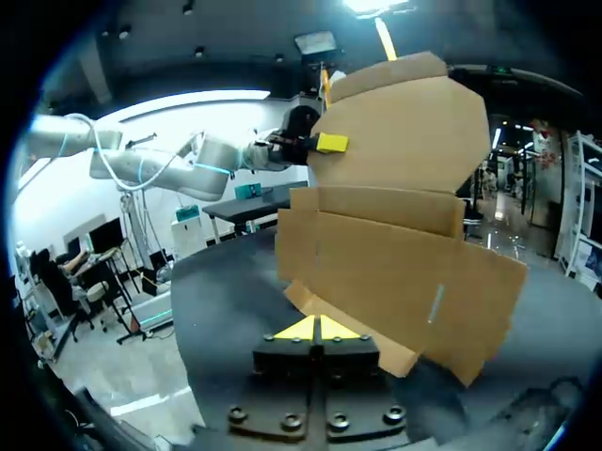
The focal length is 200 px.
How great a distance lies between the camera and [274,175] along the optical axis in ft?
10.905

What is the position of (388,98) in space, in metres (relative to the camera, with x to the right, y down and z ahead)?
(0.089, -0.175, 0.181)

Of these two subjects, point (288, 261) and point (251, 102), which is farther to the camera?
point (251, 102)

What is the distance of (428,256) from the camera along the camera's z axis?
0.166 m

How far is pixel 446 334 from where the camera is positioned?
15.5cm

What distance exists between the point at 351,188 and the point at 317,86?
387.7 cm

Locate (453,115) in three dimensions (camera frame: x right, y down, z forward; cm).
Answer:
(13.3, -12.1, 12.3)

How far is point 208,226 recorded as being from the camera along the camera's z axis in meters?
2.780

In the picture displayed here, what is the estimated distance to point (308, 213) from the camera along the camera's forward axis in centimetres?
30.1

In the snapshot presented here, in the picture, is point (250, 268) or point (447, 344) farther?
point (250, 268)

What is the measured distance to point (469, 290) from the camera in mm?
131

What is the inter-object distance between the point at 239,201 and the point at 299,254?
1.793 metres

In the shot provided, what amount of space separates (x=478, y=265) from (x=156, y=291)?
1757 millimetres

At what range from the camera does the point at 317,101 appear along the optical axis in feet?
10.762

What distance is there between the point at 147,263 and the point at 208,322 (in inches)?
62.67

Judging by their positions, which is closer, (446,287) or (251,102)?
(446,287)

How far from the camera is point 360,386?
56 mm
